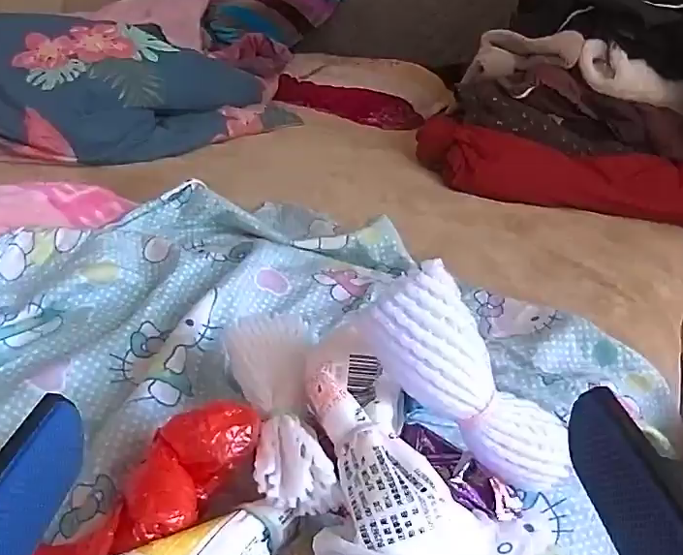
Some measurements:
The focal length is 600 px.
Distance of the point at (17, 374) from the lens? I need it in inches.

About 14.2 in.

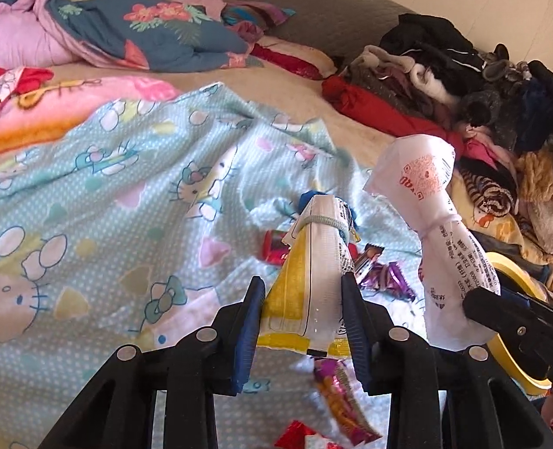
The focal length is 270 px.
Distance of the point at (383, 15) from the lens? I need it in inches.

About 42.1 in.

